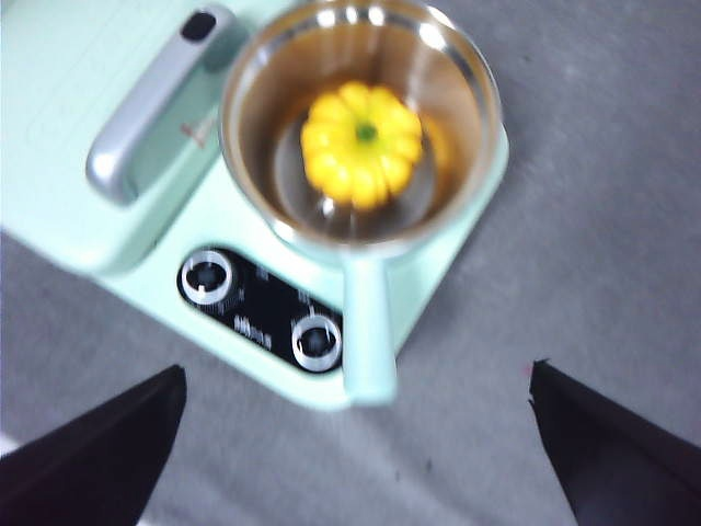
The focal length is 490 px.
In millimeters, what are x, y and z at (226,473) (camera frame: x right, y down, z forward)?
(-102, 162, 379)

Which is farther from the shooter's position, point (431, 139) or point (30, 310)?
point (30, 310)

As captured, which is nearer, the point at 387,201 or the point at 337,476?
the point at 387,201

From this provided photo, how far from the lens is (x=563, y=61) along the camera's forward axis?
435mm

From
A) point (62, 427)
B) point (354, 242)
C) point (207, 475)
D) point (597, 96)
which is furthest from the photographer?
point (597, 96)

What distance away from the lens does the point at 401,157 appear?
311mm

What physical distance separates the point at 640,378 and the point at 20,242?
1.672ft

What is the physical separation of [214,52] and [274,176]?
0.081 m

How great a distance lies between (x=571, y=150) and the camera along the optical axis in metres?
0.425

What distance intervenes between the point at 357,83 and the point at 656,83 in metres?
0.291

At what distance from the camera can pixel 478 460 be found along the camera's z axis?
0.388 m

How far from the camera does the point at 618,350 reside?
0.404m

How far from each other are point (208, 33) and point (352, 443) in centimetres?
30.3

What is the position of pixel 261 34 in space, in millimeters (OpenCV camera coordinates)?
(-52, -121, 265)

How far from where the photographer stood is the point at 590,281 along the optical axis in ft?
1.346

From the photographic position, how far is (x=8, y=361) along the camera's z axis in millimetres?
384

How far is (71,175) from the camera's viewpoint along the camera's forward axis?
315 mm

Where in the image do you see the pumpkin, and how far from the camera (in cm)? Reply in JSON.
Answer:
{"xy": [362, 144], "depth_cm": 30.8}
